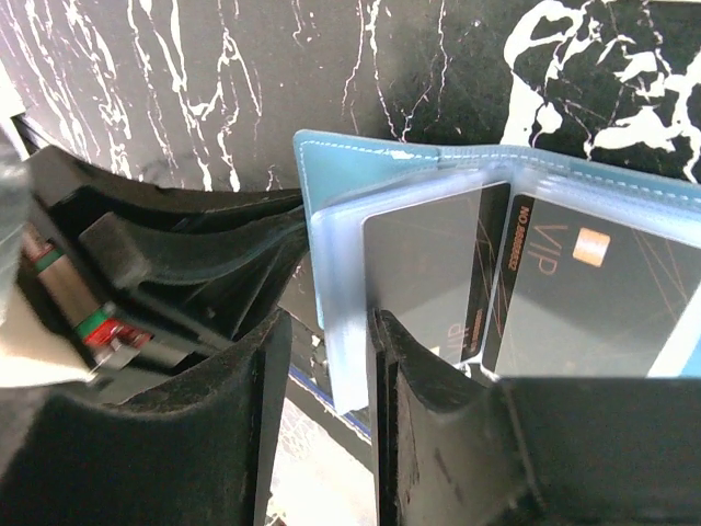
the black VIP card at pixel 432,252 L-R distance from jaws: Right by 3.7 centimeters
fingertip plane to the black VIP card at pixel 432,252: 1.7 centimeters
